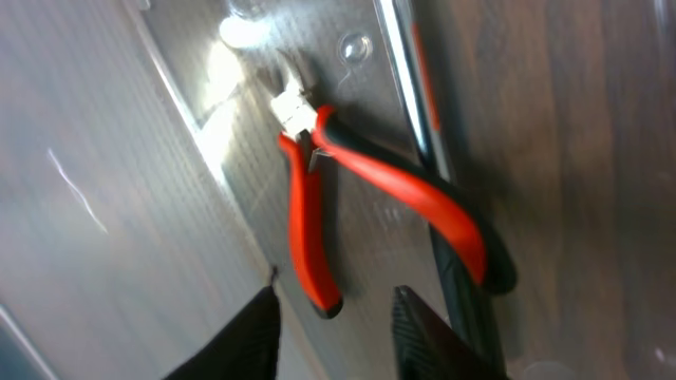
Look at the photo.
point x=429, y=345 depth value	2.5 in
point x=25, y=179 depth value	7.8 in
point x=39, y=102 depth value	6.8 in
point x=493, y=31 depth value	4.2 in
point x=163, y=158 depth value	6.4 in
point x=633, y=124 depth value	4.1 in
